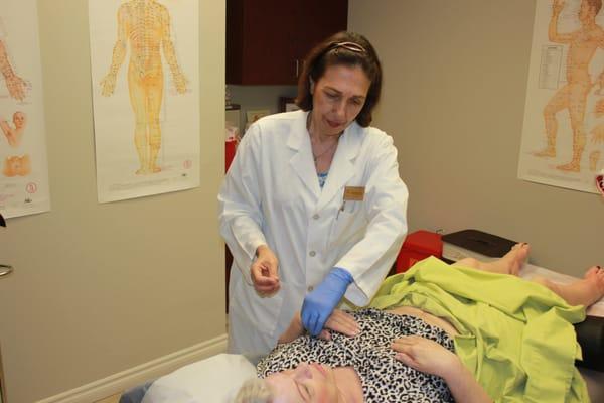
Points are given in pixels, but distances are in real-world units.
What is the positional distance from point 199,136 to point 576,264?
5.68ft

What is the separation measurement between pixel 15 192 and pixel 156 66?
0.70 m

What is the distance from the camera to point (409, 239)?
9.30 ft

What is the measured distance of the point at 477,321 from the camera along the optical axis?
5.05 ft

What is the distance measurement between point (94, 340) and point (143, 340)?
231 millimetres

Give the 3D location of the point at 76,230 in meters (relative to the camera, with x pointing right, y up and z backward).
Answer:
(-0.86, -0.11, -2.11)

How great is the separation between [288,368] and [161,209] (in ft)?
4.12

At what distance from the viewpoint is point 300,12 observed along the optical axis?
2920 millimetres

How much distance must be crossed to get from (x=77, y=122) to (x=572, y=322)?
1797 mm

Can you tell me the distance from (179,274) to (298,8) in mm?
1493

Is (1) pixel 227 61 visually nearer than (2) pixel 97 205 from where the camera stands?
No

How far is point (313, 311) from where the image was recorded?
4.32ft

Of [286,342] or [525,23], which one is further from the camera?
[525,23]

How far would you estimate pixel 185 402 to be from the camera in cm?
115

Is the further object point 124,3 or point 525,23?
point 525,23

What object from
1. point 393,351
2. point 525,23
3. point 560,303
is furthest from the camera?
point 525,23

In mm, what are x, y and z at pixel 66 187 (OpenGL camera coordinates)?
(-864, 50, -2047)

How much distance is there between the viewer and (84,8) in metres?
1.97

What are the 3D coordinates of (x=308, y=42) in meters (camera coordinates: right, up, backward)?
(0.04, 0.85, -3.00)

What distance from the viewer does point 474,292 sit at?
1.70 meters

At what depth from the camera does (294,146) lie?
168 centimetres

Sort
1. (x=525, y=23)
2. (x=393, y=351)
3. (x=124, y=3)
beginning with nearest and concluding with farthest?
1. (x=393, y=351)
2. (x=124, y=3)
3. (x=525, y=23)

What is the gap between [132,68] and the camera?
2125mm
